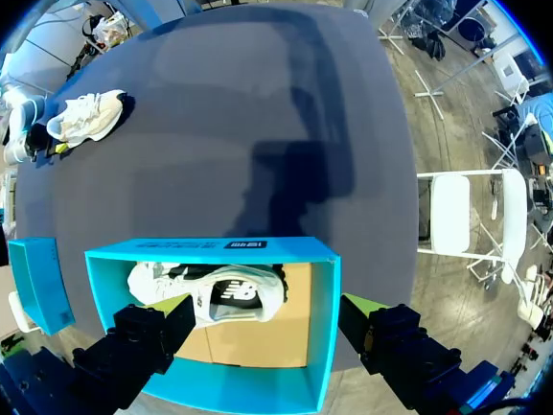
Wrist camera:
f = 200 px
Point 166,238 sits 34.6 cm from the camera.
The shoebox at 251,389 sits 27.2 cm from the camera.
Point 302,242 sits 29.8 cm from the camera.
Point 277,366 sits 34.0 cm from the camera.
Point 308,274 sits 34.5 cm from the camera.
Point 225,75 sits 34.9 cm from the camera.
